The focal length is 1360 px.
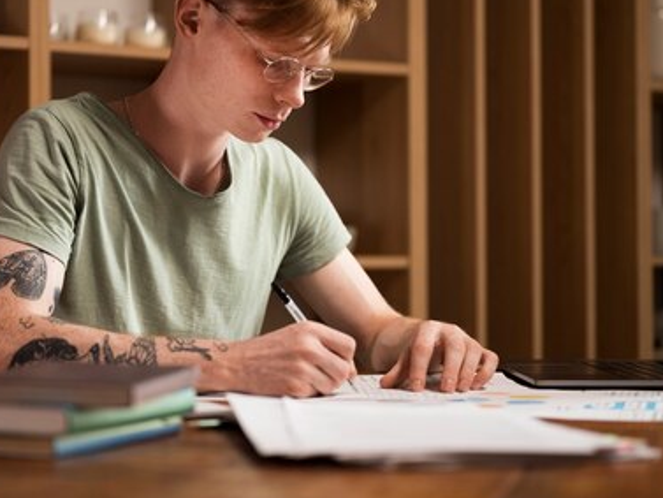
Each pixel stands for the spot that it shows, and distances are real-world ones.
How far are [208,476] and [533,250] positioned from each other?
263cm

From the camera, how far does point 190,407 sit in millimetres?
1247

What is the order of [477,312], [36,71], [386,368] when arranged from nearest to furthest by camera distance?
[386,368] → [36,71] → [477,312]

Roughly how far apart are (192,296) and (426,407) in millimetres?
871

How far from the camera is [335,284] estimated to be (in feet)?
7.40

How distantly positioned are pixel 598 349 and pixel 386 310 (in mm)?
1822

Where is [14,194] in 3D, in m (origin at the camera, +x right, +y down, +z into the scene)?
(-0.43, -0.07, 1.82)

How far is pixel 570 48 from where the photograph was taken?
370cm

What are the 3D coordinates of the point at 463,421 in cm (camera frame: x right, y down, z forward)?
(11, 15, 119)

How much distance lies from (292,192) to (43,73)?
909 millimetres

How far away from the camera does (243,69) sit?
1.98 meters

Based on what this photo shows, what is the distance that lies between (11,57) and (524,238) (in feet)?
4.73

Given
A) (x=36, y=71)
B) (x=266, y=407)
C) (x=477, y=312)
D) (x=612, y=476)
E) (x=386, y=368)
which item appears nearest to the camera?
(x=612, y=476)

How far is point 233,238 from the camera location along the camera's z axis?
215 centimetres

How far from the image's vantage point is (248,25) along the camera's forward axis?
76.6 inches

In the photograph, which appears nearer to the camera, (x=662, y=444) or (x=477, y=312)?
(x=662, y=444)

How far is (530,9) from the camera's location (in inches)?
141

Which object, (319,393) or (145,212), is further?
(145,212)

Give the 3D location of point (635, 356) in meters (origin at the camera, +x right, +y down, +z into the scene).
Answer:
(0.83, 0.29, 3.73)

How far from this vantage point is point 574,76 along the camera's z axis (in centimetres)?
370

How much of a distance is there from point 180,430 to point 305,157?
8.14 feet

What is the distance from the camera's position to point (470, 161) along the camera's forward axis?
3570 millimetres
